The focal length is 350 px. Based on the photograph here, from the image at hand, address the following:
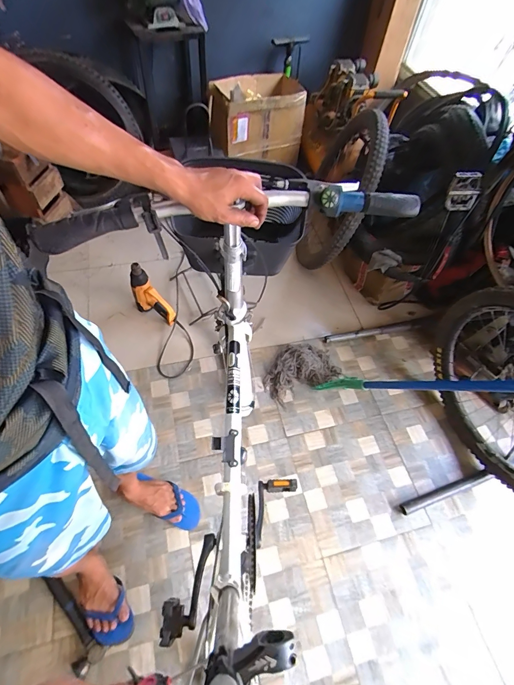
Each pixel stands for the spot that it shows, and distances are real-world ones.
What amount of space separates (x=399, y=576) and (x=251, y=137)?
75.10 inches

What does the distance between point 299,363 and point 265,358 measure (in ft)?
0.476

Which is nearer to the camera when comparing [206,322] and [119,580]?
[119,580]

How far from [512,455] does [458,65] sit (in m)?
1.898

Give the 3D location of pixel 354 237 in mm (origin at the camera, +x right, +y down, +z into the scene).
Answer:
(416, -447, 1493)

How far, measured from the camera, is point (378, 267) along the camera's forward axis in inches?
55.09

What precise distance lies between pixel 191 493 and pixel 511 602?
41.48 inches

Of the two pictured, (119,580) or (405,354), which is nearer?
(119,580)

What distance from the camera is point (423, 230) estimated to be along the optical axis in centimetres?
132.7

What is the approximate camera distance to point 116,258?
166.3 cm

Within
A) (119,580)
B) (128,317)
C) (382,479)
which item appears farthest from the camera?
(128,317)

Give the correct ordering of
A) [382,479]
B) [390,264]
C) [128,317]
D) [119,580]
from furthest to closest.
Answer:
1. [128,317]
2. [390,264]
3. [382,479]
4. [119,580]

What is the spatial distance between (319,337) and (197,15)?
139.6 cm

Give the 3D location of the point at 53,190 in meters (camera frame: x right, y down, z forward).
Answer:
(-0.939, -0.702, 1.613)

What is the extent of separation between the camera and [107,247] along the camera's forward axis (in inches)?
66.52

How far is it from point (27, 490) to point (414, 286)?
5.150 ft

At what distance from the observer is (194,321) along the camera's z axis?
1533 millimetres

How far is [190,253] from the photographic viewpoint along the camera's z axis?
85.7 centimetres

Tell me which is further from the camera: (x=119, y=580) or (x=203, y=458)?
(x=203, y=458)

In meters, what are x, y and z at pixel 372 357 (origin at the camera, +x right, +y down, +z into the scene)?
(0.493, 0.064, 1.495)

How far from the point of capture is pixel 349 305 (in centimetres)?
164.8

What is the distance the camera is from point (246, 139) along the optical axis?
68.26 inches

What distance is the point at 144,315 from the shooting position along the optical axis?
5.022 ft
